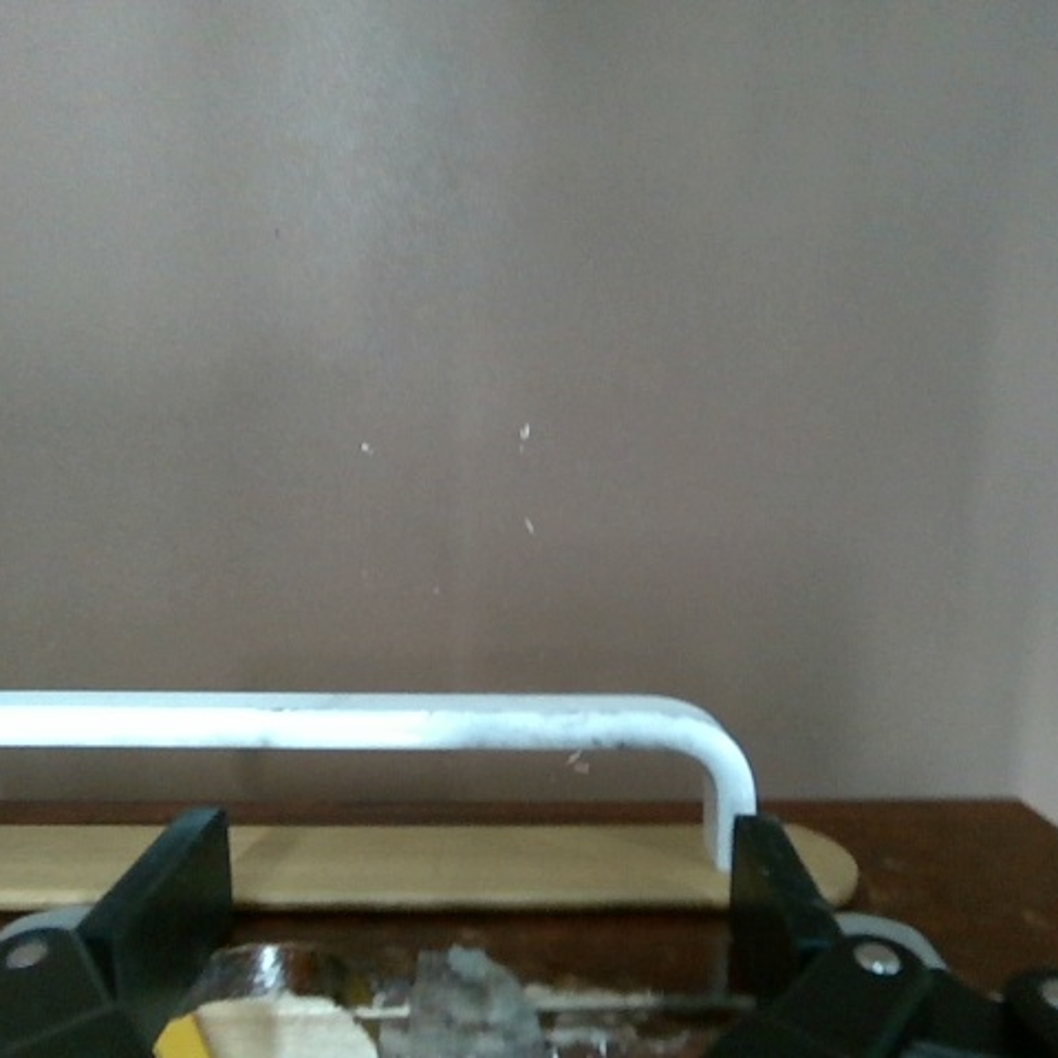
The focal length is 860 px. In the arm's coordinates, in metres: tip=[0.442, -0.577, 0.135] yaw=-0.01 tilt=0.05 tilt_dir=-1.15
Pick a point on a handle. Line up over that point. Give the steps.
Handle: at (298, 724)
Spot straight below the gripper: (497, 657)
Offset right in the image ≈ -0.038 m
Offset up in the image ≈ 0.022 m (measured parallel to the ground, though from here the point appears below the landing spot)
Image right, in the arm's axes = (cos(yaw), sin(yaw)) = (cos(-0.01), sin(-0.01)) = (1.000, -0.010)
Image up, in the arm's axes = (-sin(yaw), cos(yaw)) = (0.010, 1.000)
Move = offset right · image right + offset up · image up = -0.038 · (1.000, -0.010) + 0.022 · (0.010, 1.000) = (-0.038, 0.022) m
Goal = tip + move = (0.442, -0.577) + (-0.038, 0.022) = (0.404, -0.555) m
Distance to move = √((-0.038)² + 0.022²) = 0.044 m
Lined up before the move (within 0.02 m)? 0.044 ≥ 0.02, so no
